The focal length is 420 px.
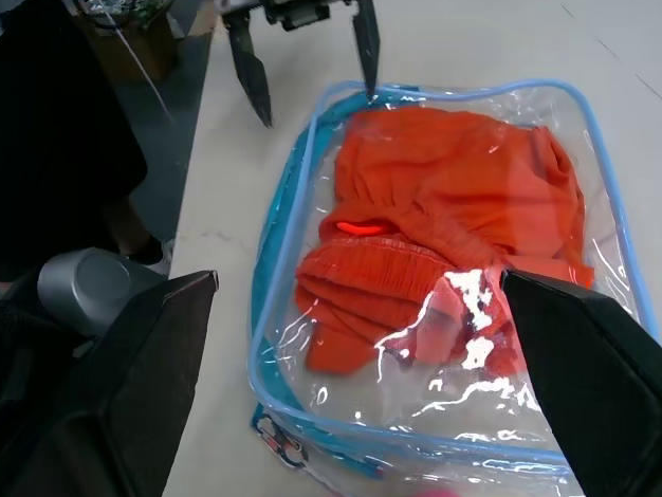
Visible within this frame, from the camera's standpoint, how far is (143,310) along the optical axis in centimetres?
7.2

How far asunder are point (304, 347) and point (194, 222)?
14.5 cm

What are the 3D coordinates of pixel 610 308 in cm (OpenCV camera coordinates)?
(4.9, 1.1, 7.3)

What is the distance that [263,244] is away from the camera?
25.7cm

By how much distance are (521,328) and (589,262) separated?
0.190 meters

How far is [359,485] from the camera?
0.655 ft

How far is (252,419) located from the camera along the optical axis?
0.221m

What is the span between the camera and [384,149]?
28.2 centimetres

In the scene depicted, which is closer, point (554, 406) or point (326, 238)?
point (554, 406)

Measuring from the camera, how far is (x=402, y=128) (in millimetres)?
295

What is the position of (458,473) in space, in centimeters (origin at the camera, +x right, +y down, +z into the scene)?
(5.9, 10.5, 19.3)

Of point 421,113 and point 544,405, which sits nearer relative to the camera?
point 544,405

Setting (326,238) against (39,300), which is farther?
(39,300)

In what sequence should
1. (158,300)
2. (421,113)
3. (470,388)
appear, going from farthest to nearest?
(421,113) > (470,388) > (158,300)

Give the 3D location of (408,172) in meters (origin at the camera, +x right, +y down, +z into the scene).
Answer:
(0.050, -0.049, 0.272)

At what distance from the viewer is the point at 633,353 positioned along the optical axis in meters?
0.063

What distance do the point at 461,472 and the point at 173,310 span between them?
174mm

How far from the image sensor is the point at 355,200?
26.1 centimetres

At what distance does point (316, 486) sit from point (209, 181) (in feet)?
0.783

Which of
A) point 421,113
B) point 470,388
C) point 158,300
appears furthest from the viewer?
point 421,113

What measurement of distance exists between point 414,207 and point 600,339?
7.36 inches

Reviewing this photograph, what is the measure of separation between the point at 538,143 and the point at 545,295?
229mm

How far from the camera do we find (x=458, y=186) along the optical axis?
25.3cm
